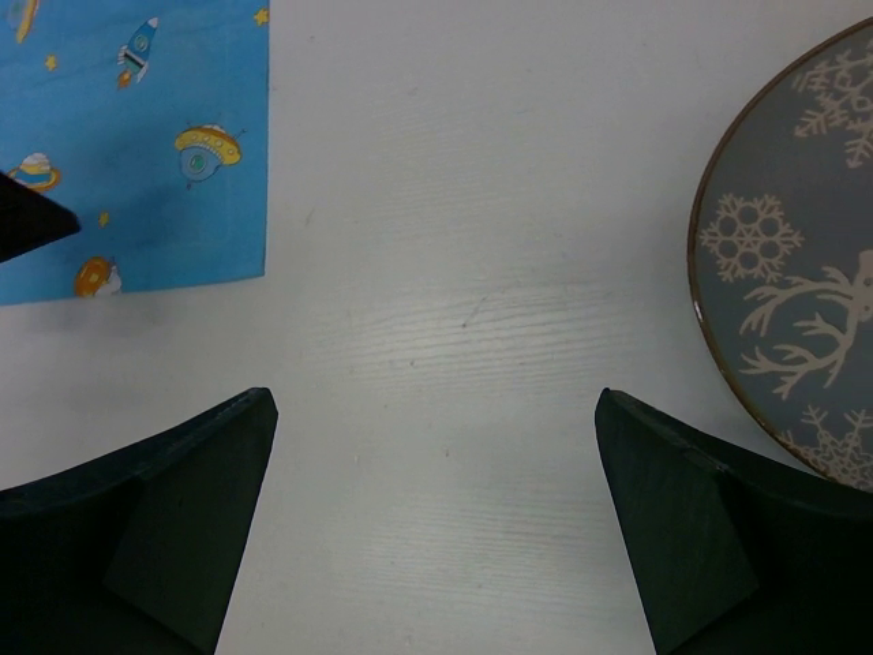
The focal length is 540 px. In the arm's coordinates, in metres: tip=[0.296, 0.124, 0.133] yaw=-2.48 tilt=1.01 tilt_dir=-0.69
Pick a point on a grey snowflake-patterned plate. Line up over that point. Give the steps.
Grey snowflake-patterned plate: pixel (780, 235)
Spot straight below the gripper: (520, 395)
Offset right in the image ≈ 0.119 m
Offset up in the image ≈ 0.070 m
Image right, in the arm's axes = (cos(yaw), sin(yaw)) = (cos(-2.48), sin(-2.48)) = (-0.789, -0.614)
Image up, in the arm's axes = (-sin(yaw), cos(yaw)) = (0.614, -0.789)
Move = offset right · image right + offset up · image up = 0.119 · (-0.789, -0.614) + 0.070 · (0.614, -0.789) = (-0.051, -0.128) m
Goal = tip + move = (0.296, 0.124) + (-0.051, -0.128) = (0.245, -0.004) m
Distance to move = √((-0.051)² + (-0.128)²) = 0.138 m
Lined up before the move (within 0.02 m)? 0.138 ≥ 0.02, so no
